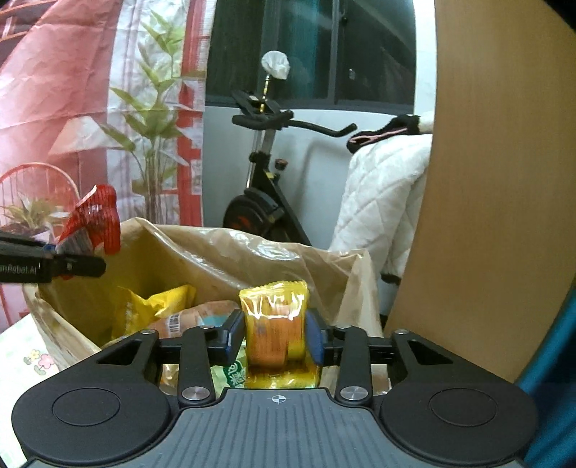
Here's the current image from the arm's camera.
Point to a yellow-orange wrapped snack, then give the depth in centimeters. Not visible? Then just say "absent".
Answer:
[274, 317], 13 centimeters
Is the point at [470, 290] nearer the camera than the yellow packet at pixel [154, 306], or is it the reverse? Not visible? Then just say "absent".
Answer:
The yellow packet at pixel [154, 306]
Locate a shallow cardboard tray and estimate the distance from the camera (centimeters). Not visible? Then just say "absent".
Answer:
absent
